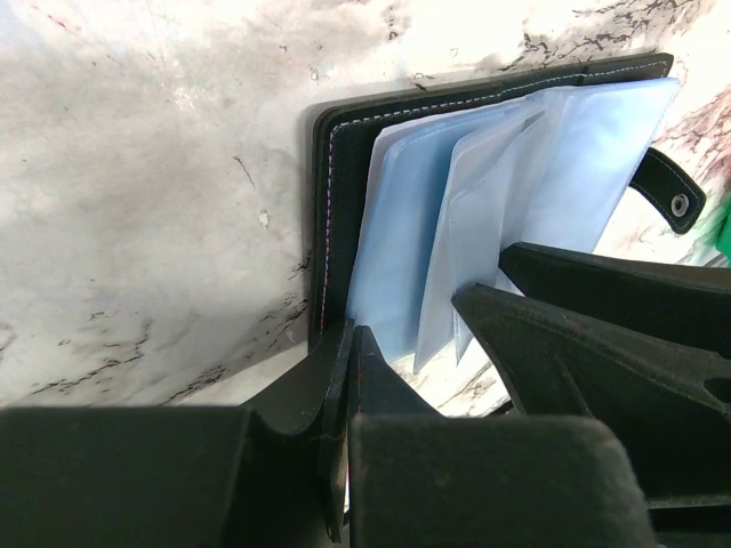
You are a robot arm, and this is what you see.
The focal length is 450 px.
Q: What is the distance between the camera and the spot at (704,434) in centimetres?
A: 11.0 centimeters
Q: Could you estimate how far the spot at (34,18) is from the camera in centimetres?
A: 6.6 centimeters
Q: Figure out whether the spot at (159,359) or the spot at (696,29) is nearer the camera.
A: The spot at (159,359)
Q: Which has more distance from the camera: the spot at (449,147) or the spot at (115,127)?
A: The spot at (449,147)
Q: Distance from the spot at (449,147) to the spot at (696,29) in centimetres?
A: 14.4 centimeters
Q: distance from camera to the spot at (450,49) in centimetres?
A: 11.4 centimeters
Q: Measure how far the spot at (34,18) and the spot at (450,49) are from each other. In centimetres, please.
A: 8.8 centimeters
